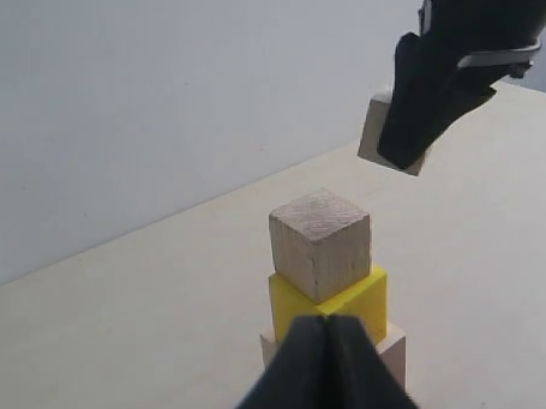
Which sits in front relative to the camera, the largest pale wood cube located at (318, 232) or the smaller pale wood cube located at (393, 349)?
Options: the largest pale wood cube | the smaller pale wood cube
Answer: the largest pale wood cube
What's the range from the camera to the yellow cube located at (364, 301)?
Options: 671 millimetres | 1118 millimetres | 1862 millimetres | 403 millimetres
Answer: 403 millimetres
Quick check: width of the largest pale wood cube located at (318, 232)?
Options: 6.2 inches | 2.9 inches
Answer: 2.9 inches
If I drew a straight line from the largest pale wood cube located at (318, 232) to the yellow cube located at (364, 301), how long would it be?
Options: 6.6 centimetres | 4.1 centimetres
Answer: 6.6 centimetres
